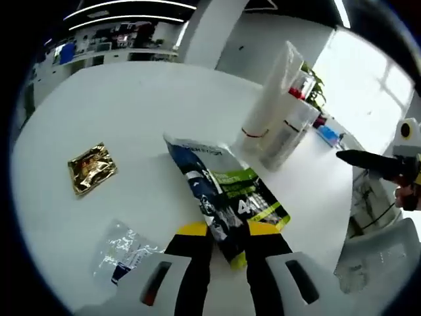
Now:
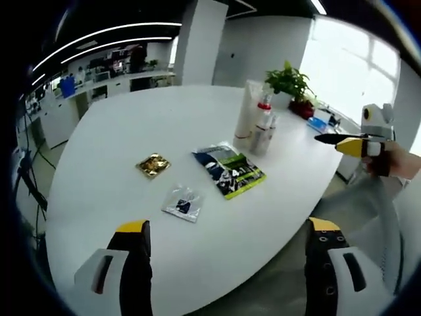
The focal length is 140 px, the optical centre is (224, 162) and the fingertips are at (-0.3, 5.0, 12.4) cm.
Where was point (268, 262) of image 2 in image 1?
out of view
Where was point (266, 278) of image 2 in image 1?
out of view
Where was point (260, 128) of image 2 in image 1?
[291, 126]
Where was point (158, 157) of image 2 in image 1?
[103, 151]
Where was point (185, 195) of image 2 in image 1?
[130, 256]
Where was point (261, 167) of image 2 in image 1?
[279, 195]
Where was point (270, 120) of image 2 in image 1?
[310, 116]
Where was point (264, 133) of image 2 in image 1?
[294, 137]
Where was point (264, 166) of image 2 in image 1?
[281, 189]
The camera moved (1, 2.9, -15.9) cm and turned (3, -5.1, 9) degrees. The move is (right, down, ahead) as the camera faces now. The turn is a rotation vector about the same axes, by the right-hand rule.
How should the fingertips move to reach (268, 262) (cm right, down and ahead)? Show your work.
Match in image 1: out of view, so can't triangulate
Depth ~ 16.6 cm
Right of the camera ~ 6.9 cm
Down from the camera ~ 15.4 cm
From the fingertips = (right, down, depth) - fingertips = (6.9, 15.4, 16.6) - (-0.3, 5.0, 12.4) = (7.2, 10.4, 4.2) cm
Would the fingertips close on that exact spot? no
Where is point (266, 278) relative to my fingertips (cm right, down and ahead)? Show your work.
Match in image 1: out of view, so can't triangulate
Depth ~ 14.5 cm
Right of the camera ~ 6.2 cm
Down from the camera ~ 17.1 cm
From the fingertips = (right, down, depth) - fingertips = (6.2, 17.1, 14.5) - (-0.3, 5.0, 12.4) = (6.5, 12.1, 2.1) cm
Would the fingertips close on that exact spot? no
